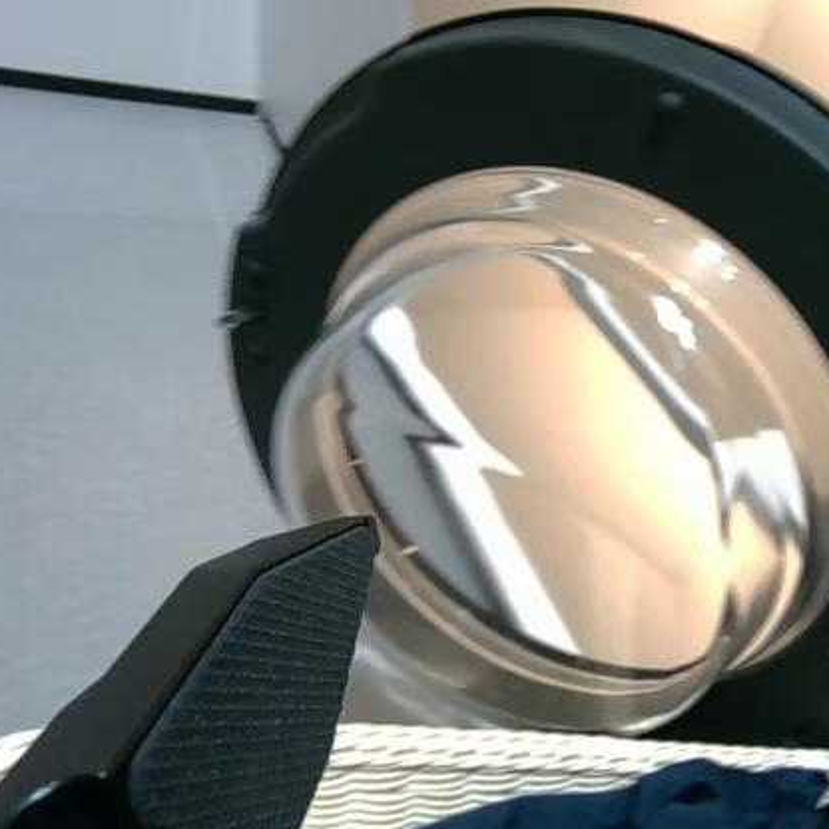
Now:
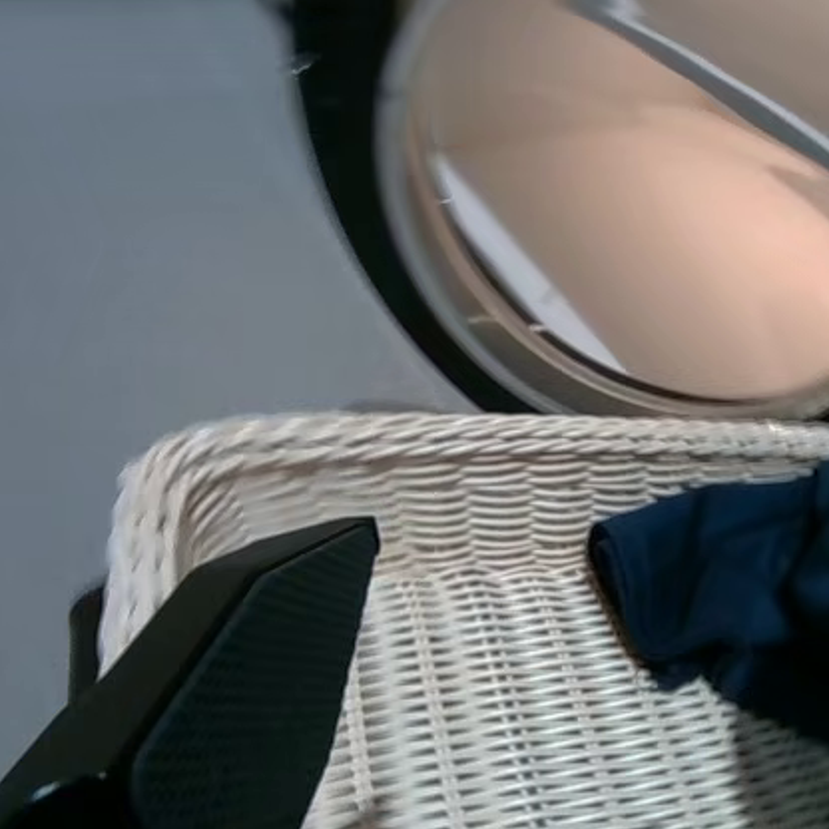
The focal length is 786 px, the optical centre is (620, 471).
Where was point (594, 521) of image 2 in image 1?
[411, 823]
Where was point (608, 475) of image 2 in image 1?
[430, 783]
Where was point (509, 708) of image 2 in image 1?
out of view
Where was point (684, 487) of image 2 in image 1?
[506, 794]
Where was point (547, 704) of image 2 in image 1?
out of view
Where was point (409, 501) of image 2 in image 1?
hidden
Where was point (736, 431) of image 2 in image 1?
[562, 745]
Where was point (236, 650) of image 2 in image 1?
on the gripper
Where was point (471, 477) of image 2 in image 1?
hidden
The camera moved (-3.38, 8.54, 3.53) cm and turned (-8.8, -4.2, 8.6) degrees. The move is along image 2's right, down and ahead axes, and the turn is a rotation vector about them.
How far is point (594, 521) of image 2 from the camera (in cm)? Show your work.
In image 1: (411, 823)
Lens distortion: small
Without the rotation = (411, 823) rotated by (8.8, 4.2, -8.6) degrees = (523, 704)
Shift in y = 704 − 521 = 183 px
Pixels from centre = 704 − 471 = 233 px
Depth = (focal length × move down − pixels from centre × move ahead) ÷ shift = (786 × 8.54 − 233 × 3.53) ÷ 183 = (6712.44 − 822.49) ÷ 183 = 5889.95 ÷ 183 = 32.2 cm
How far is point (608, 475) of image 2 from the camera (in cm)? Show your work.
In image 1: (430, 783)
Lens distortion: small
Without the rotation = (430, 783) rotated by (8.8, 4.2, -8.6) degrees = (534, 667)
Shift in y = 667 − 475 = 192 px
Pixels from centre = 667 − 471 = 196 px
Depth = (focal length × move down − pixels from centre × move ahead) ÷ shift = (786 × 8.54 − 196 × 3.53) ÷ 192 = (6712.44 − 691.88) ÷ 192 = 6020.56 ÷ 192 = 31.4 cm
